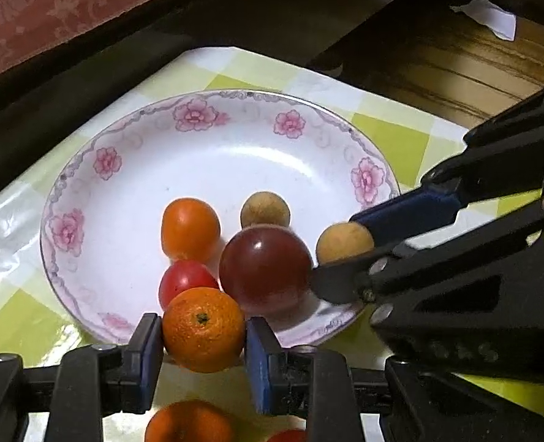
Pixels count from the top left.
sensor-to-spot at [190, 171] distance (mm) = 273
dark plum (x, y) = [266, 270]
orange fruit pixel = [191, 228]
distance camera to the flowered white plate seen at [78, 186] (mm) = 239
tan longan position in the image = [264, 211]
